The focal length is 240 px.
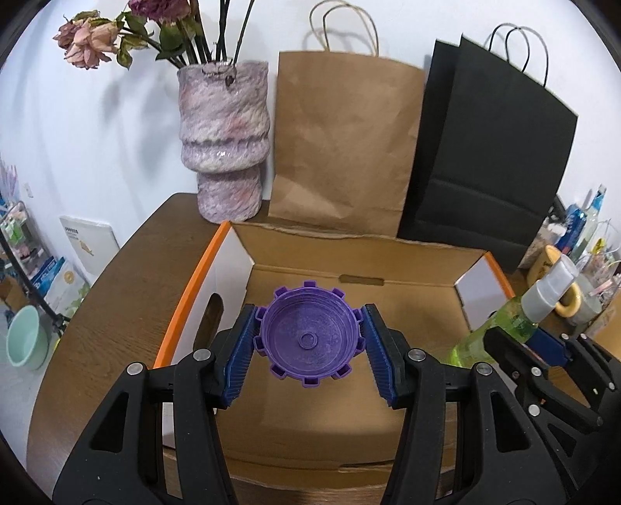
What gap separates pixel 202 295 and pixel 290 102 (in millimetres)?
271

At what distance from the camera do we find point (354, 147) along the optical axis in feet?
0.976

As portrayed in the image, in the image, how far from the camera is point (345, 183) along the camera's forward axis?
32.6 centimetres

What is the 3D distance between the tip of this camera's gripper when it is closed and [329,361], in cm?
3.3

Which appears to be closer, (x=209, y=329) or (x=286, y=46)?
(x=209, y=329)

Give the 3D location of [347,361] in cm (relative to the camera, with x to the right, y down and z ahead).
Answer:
(1.8, 5.4, 10.2)

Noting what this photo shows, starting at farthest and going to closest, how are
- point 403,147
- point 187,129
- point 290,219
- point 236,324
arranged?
point 290,219, point 403,147, point 187,129, point 236,324

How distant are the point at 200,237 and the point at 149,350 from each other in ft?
0.601

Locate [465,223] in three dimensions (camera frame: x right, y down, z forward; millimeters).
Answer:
(228, -34, 292)

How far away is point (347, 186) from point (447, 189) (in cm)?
14.0

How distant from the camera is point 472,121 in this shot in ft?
0.691

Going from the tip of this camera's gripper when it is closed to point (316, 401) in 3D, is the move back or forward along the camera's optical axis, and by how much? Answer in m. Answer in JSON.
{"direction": "forward", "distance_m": 0.046}

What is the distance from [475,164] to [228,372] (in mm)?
332

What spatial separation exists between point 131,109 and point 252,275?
443 mm

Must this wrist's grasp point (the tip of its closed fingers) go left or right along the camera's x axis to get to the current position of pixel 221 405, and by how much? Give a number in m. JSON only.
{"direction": "left", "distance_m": 0.028}

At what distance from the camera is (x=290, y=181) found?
1.169 feet

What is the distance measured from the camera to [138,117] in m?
0.346

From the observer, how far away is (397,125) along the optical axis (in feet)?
0.895

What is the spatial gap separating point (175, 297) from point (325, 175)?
0.256 meters

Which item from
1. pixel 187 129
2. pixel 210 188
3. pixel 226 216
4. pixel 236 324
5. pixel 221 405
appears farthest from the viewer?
pixel 226 216

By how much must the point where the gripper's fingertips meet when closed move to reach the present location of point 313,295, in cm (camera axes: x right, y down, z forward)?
(0.3, -1.0, -1.0)

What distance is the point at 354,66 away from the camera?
0.240 meters

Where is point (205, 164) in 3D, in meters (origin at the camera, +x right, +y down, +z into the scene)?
(-0.131, -0.104, 0.272)

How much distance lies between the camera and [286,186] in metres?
0.361

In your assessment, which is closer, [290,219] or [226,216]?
[226,216]

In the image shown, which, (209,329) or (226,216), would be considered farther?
(226,216)

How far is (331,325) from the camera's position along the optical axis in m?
0.117
